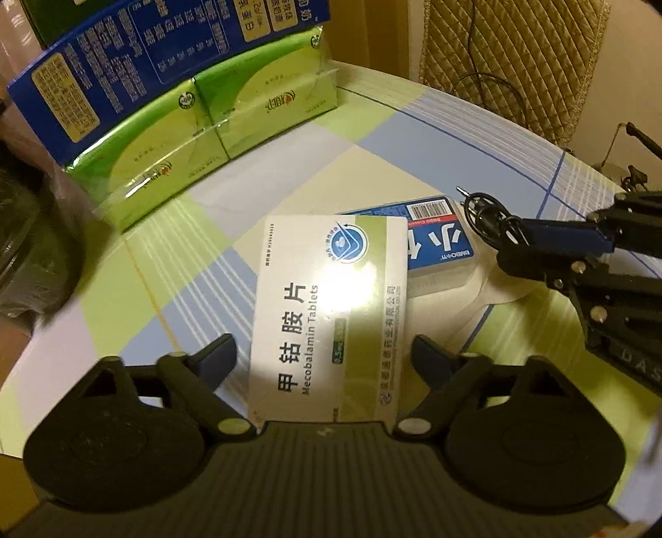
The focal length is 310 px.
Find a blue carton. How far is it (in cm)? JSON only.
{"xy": [442, 258], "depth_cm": 16.3}
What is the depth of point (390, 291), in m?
0.136
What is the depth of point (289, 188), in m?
0.249
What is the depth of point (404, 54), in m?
0.695
